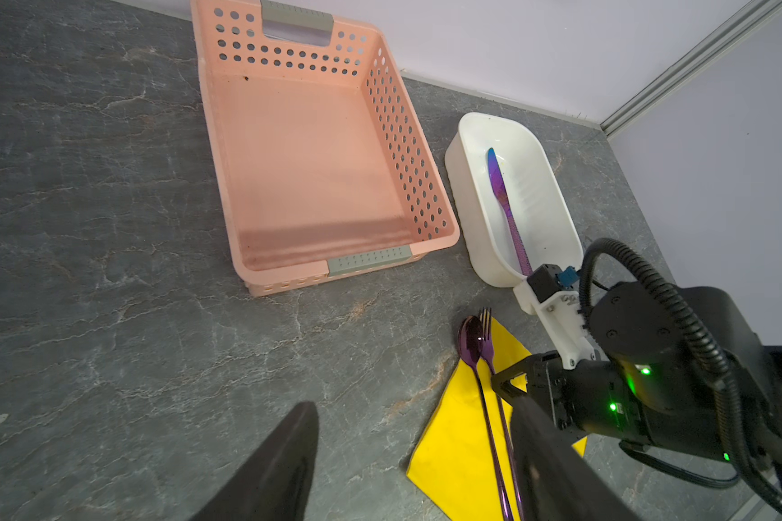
Question: how far do I still have to push forward to be even with the purple spoon located at column 471, row 337
I need it in inches. Tell me briefly.
Answer: 8.3 inches in the pointing direction.

Question: Determine if the end effector, advanced 20 inches along its pointing direction, would still be short of the basket located at column 336, row 200.
Answer: no

Question: Where does the purple spoon located at column 471, row 337 sit, left or right, with respect to the gripper? Tell me briefly.
Answer: From what I can see, right.

Question: If the gripper were to line up with the basket located at column 336, row 200, would it shift left or right? Tell me briefly.
Answer: For the basket located at column 336, row 200, it's left.

